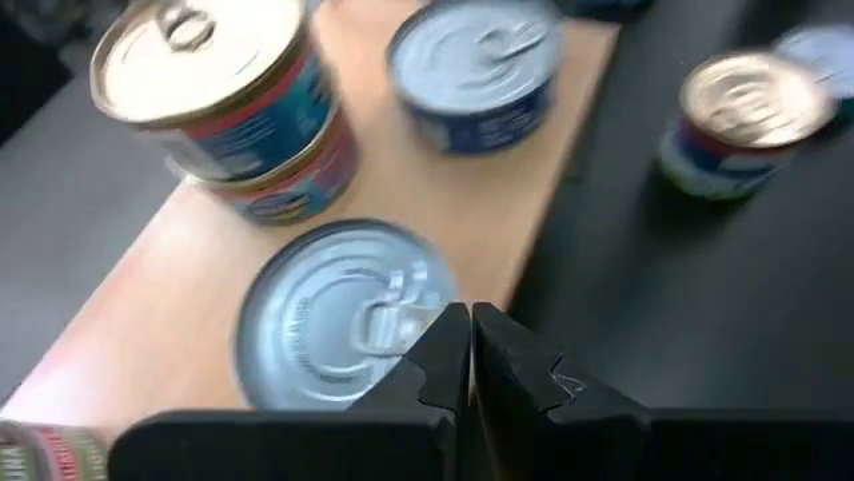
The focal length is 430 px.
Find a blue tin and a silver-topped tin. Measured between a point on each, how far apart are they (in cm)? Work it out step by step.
Blue tin: pixel (474, 67), depth ~ 20.6 cm
Silver-topped tin: pixel (340, 314), depth ~ 16.0 cm
Gap in the image plane ~ 12.3 cm
Depth gap = 20.6 - 16.0 = 4.6 cm
Distance = sqrt(gap in the image plane**2 + depth gap**2) = sqrt(12.3**2 + 4.6**2) = 13.1 cm
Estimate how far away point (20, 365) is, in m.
1.33
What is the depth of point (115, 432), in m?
0.19
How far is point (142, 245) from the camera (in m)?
0.23
